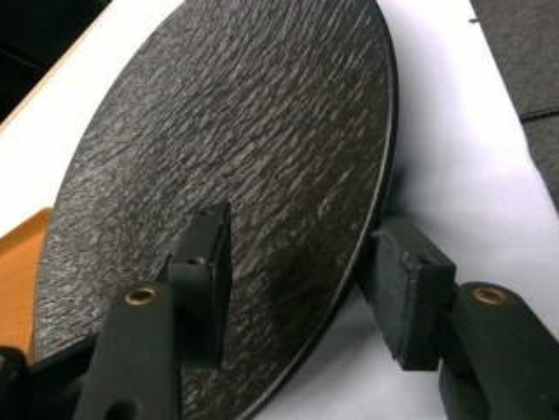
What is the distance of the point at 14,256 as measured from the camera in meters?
0.299

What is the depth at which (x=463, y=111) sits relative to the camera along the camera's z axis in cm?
11.1

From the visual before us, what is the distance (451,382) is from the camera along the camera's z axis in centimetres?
6.8

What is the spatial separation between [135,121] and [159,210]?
66 mm

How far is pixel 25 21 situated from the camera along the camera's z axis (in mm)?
1308

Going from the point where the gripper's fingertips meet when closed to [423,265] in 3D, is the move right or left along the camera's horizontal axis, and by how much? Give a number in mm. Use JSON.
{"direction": "right", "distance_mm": 21}

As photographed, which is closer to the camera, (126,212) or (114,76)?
(126,212)

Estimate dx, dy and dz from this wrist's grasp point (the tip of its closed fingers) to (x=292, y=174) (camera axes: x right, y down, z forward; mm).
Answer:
(0, -18, 10)

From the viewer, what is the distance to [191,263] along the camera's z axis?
71 millimetres

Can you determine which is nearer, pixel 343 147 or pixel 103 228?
pixel 343 147

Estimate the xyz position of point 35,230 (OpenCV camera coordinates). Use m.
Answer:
(-0.184, 0.015, 0.278)

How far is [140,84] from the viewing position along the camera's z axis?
0.691ft

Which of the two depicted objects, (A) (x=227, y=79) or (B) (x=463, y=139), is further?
(A) (x=227, y=79)

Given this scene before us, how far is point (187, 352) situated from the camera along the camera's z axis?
0.242 ft

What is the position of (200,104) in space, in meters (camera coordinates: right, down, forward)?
(-0.037, -0.049, 0.175)

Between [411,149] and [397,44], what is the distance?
4.3 centimetres

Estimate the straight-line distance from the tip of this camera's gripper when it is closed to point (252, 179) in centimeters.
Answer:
3.2

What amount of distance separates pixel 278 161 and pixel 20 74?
5.439 feet

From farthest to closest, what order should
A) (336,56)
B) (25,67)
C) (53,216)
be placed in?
(25,67) > (53,216) > (336,56)

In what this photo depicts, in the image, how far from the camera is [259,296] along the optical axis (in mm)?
106

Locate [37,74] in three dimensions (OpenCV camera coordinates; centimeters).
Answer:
(-93.4, -52.3, 141.4)

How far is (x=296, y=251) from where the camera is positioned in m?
0.111

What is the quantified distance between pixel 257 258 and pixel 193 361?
3.8 cm

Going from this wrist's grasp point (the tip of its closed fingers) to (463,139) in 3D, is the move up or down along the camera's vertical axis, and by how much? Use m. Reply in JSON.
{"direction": "up", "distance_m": 0.026}

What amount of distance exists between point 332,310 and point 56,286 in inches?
6.55

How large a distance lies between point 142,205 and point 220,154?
52 millimetres

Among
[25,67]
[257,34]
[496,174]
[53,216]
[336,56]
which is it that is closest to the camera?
[496,174]
